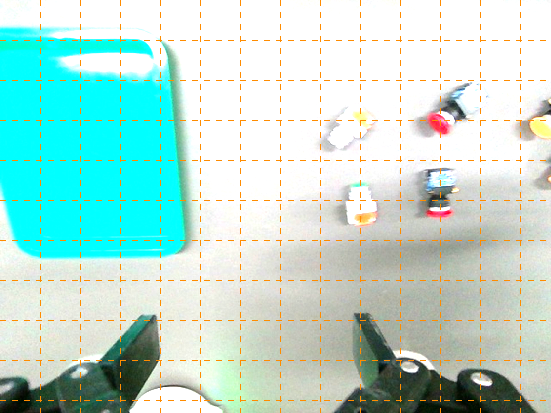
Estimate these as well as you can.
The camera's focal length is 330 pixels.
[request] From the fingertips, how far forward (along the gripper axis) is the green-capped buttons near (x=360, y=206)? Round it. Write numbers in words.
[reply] thirty-six centimetres
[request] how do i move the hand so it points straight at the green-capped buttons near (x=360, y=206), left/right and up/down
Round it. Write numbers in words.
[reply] right fourteen centimetres / up four centimetres
